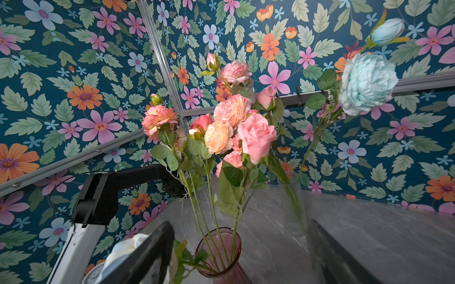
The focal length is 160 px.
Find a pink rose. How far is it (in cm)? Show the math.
Location: (258, 134)
Endpoints: (244, 122), (268, 152)
Size in pixels = √((268 - 244)² + (152 - 122)²) = 38 px
True size ≈ 5.2 cm
Distance from the camera = focal length · true size / size in pixels = 160 · 5.2 / 38 = 21.9 cm
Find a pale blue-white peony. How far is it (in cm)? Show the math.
Location: (368, 79)
Endpoints: (341, 79), (391, 92)
Size in pixels = √((391 - 341)² + (92 - 79)²) = 52 px
True size ≈ 6.7 cm
Distance from the camera = focal length · true size / size in pixels = 160 · 6.7 / 52 = 20.6 cm
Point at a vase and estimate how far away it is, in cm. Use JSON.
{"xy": [229, 273], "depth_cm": 29.5}
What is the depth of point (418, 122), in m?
0.466
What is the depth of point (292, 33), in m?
0.516
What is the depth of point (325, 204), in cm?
62.9
